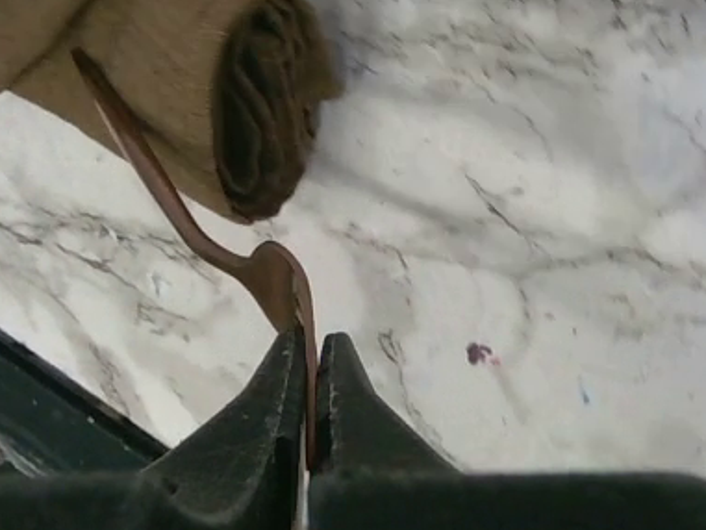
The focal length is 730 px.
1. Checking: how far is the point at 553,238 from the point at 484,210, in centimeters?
The point at 553,238 and the point at 484,210 sit about 2.3cm from each other.
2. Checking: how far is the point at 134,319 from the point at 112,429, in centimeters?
The point at 134,319 and the point at 112,429 sit about 8.1cm from each other.
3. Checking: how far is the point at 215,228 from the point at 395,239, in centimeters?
The point at 215,228 and the point at 395,239 sit about 7.6cm from each other.
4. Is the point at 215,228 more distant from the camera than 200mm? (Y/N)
Y
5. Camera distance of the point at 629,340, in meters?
The depth of the point at 629,340 is 0.222m.
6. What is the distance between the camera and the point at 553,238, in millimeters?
From the lens, the point at 553,238 is about 220mm away.
